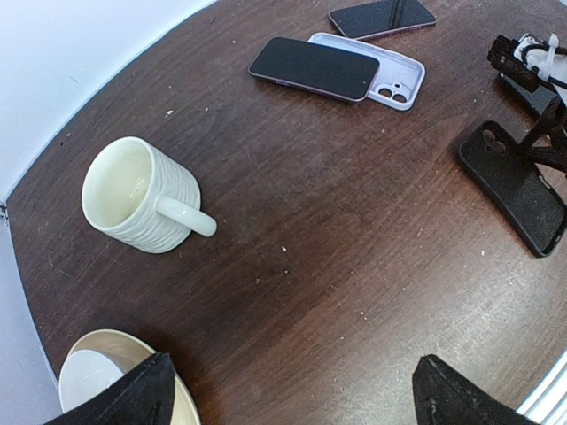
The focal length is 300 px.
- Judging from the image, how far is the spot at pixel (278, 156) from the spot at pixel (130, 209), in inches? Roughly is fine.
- 7 inches
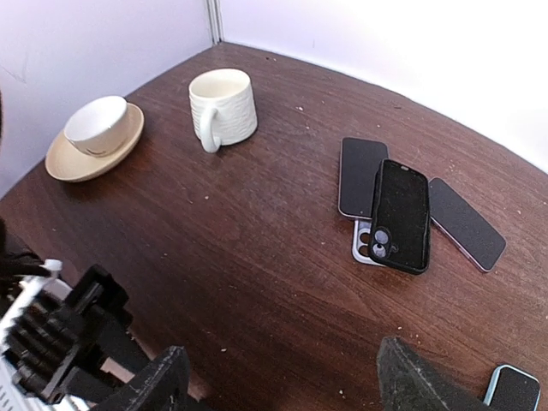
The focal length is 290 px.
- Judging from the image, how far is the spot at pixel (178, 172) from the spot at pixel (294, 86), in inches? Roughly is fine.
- 11 inches
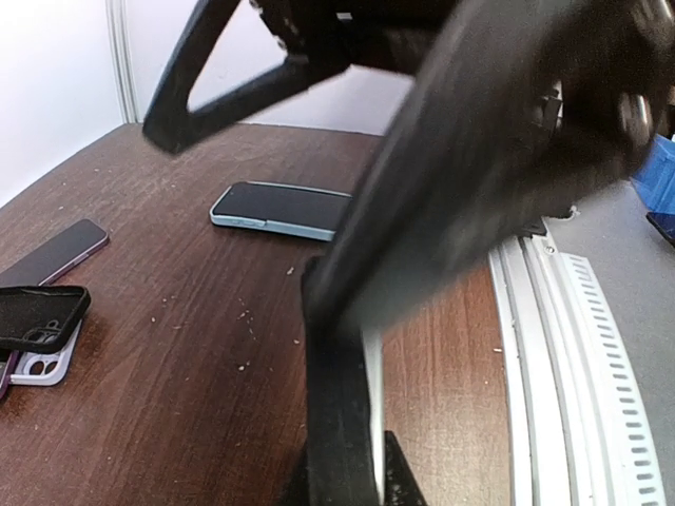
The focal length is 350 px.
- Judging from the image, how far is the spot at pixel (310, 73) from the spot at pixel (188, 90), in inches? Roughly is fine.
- 2 inches
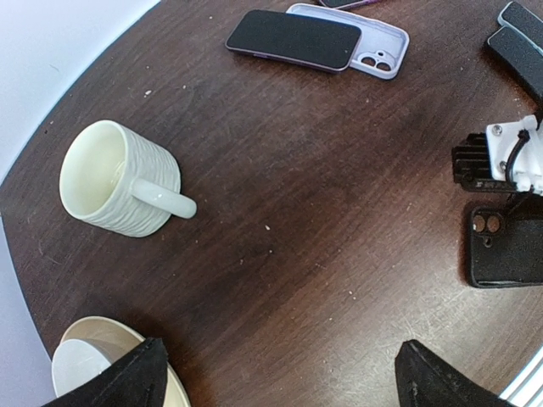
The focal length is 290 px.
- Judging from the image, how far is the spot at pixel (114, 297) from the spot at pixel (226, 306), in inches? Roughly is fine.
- 5 inches
